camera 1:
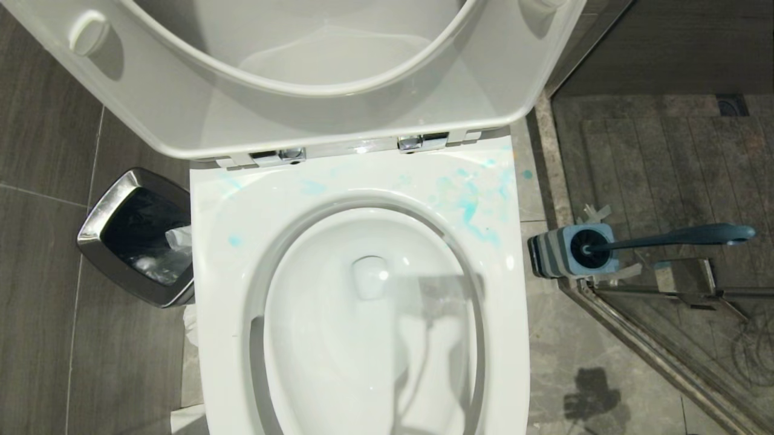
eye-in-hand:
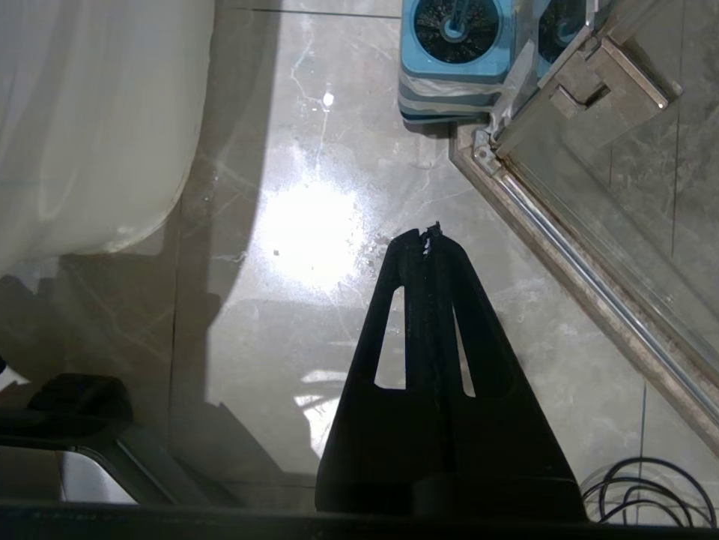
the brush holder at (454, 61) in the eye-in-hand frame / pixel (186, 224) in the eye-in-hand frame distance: 366 mm
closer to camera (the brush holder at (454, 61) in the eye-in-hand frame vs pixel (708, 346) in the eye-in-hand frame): the brush holder at (454, 61) in the eye-in-hand frame
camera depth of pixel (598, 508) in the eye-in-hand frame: 541 mm
